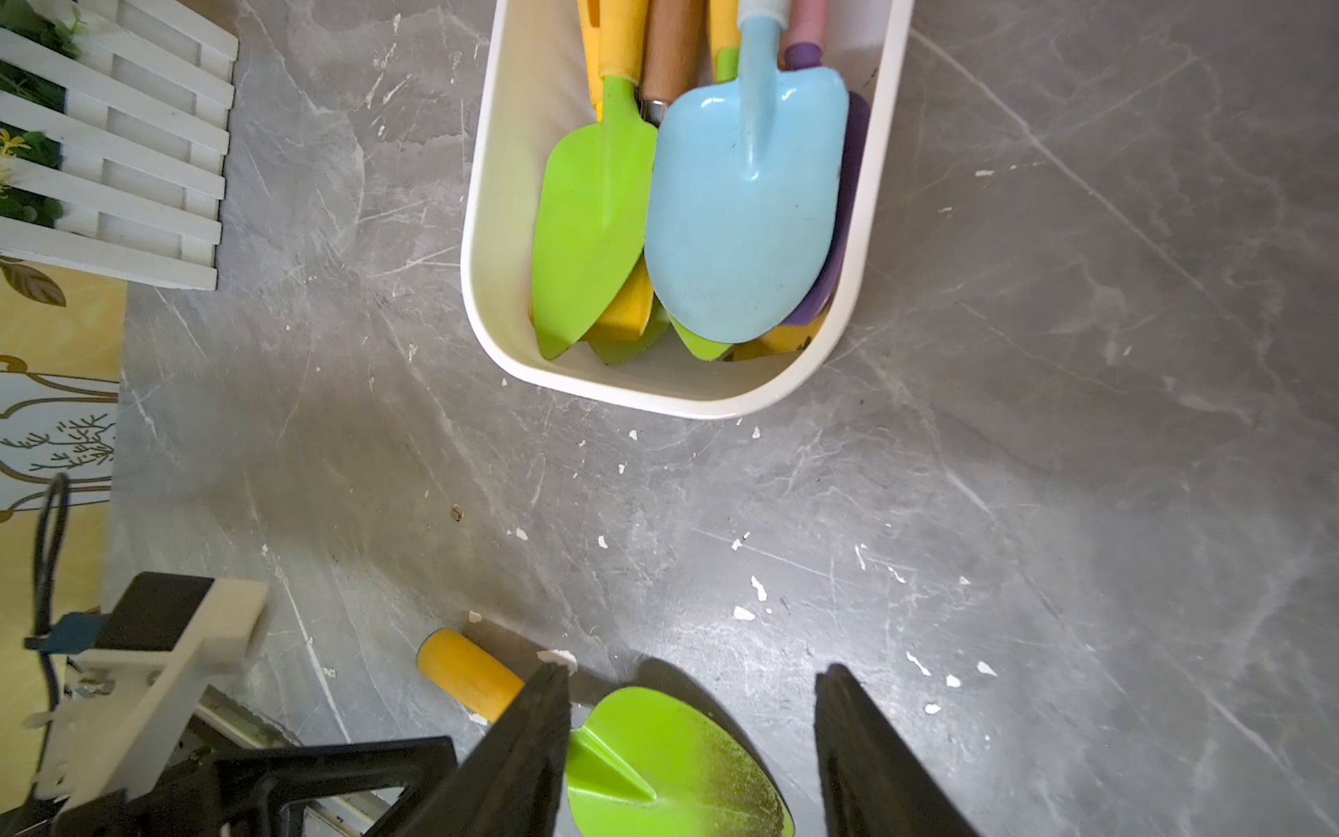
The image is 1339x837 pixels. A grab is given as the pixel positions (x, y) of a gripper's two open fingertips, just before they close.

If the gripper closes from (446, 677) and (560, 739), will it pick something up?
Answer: No

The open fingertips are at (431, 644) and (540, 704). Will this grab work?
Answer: Yes

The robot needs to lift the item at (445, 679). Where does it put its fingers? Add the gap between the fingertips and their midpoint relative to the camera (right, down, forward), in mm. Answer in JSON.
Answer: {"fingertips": [[441, 617], [538, 687]], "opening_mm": 76, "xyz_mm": [-112, 123, 269]}

